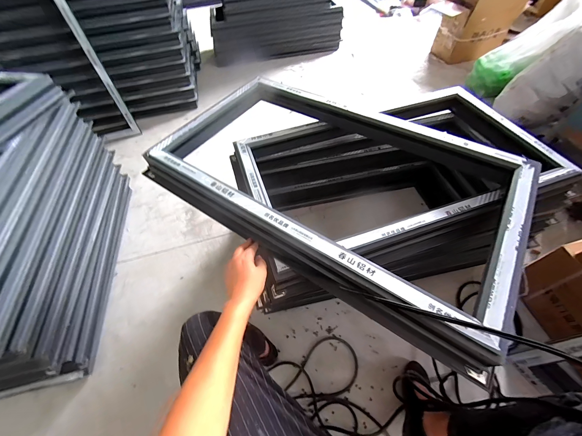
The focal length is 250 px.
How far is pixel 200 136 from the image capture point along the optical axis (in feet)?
2.543

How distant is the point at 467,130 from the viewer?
898mm

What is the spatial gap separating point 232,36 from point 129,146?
128.7 cm

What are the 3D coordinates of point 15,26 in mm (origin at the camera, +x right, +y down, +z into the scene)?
(-1370, -956, 1231)

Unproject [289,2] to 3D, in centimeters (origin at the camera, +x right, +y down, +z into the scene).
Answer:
(-1.5, -172.0, 197.3)

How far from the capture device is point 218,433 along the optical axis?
29.7 centimetres

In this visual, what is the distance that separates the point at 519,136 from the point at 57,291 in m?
1.487

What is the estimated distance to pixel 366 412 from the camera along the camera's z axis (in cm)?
75.1

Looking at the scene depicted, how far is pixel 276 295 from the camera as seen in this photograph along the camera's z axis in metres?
0.584

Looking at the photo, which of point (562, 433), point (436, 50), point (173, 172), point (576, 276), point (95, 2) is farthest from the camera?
point (436, 50)

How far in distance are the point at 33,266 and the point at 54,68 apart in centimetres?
137.3

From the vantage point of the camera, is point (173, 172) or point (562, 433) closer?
point (562, 433)

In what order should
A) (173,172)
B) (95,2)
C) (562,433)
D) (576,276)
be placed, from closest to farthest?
(562,433)
(173,172)
(576,276)
(95,2)

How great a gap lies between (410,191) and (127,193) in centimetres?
145.8

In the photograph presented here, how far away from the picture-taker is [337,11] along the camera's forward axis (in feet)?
6.612

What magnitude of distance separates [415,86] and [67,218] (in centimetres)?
219.8

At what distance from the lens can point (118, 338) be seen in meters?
0.901

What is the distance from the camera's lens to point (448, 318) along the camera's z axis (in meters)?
0.389

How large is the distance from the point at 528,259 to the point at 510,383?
1.801 ft

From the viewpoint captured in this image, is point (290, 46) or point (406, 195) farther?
point (290, 46)

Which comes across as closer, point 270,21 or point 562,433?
point 562,433

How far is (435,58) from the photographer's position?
2022 millimetres

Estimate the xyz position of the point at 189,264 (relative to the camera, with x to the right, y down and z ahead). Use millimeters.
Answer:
(-444, 202, 1080)
